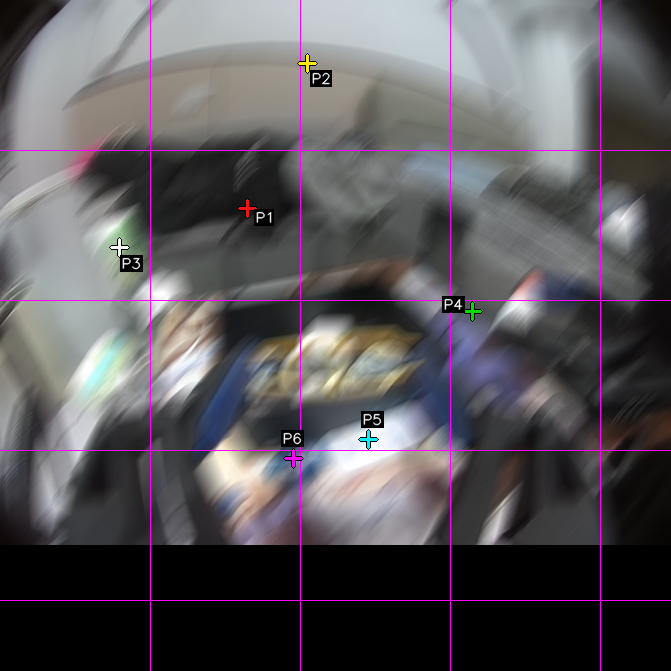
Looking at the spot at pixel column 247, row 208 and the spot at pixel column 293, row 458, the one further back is the spot at pixel column 247, row 208.
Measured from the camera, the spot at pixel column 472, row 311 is 34.7 cm away.
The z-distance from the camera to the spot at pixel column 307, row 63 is 110.1 cm.
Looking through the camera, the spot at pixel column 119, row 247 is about 30.9 cm away.
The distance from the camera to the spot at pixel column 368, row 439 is 17.8 cm.
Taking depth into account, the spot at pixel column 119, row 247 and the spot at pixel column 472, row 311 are 56.5 cm apart.
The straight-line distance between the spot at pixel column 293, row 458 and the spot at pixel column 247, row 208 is 75.2 cm.
